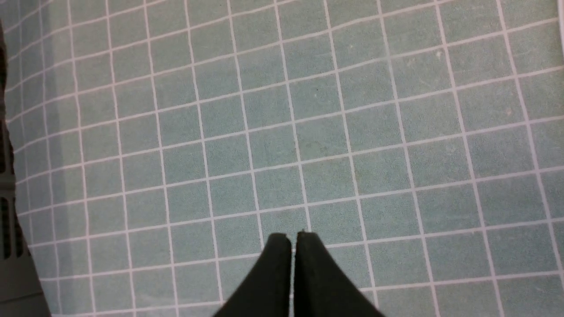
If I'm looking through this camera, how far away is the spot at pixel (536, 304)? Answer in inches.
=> 12.2 inches.
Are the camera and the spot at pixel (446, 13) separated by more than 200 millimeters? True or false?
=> True.
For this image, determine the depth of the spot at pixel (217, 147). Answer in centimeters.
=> 39.2 centimeters.
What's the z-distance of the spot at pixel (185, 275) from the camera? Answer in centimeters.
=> 38.7 centimeters.
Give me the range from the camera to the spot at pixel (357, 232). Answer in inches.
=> 13.8 inches.
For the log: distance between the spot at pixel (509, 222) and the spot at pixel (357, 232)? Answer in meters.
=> 0.120 meters.
